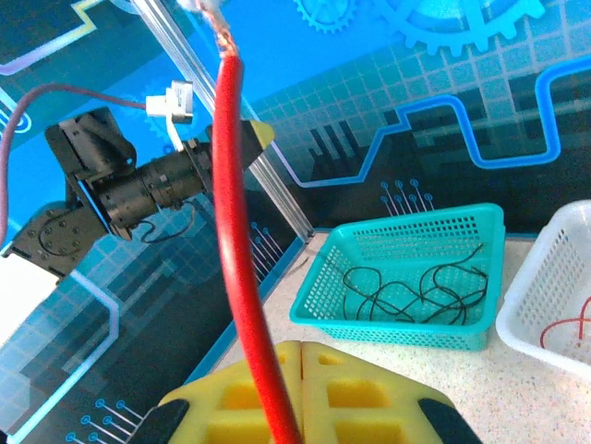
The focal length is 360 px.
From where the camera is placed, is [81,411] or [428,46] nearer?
[428,46]

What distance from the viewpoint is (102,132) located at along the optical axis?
36.3cm

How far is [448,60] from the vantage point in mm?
544

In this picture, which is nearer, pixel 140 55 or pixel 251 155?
pixel 251 155

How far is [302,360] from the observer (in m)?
0.079

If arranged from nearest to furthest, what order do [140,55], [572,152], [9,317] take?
[9,317] → [572,152] → [140,55]

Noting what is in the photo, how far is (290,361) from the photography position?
0.078 m

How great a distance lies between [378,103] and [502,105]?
20.8 centimetres

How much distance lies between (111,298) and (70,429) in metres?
0.265

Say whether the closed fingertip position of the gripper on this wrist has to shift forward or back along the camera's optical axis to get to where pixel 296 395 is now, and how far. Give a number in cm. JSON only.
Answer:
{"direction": "back", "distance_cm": 2.9}

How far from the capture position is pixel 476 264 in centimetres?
66.0

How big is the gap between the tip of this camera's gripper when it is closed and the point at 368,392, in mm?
25

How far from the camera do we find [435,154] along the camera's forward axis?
0.673m

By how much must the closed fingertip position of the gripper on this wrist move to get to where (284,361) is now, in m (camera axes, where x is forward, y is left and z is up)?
(-0.014, 0.004, 0.005)

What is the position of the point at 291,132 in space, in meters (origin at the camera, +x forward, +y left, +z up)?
(0.860, 0.013, 0.221)

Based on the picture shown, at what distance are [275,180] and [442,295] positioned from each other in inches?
21.45

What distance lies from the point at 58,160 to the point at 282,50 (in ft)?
1.619

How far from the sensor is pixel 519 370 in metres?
0.495

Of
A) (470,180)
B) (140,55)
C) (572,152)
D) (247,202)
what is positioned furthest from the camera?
(247,202)

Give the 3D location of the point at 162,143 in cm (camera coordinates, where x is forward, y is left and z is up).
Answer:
(82.8, 31.0, 18.8)

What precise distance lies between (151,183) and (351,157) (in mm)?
507

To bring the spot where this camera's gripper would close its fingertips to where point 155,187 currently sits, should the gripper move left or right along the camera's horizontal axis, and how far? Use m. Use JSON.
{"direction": "left", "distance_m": 0.157}

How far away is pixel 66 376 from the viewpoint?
71.0 cm

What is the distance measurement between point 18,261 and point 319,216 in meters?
0.782

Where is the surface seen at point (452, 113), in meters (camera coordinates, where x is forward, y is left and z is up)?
(0.599, -0.259, 0.187)

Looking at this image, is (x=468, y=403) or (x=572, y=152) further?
(x=572, y=152)

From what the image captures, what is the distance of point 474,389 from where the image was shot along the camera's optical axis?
0.507 meters
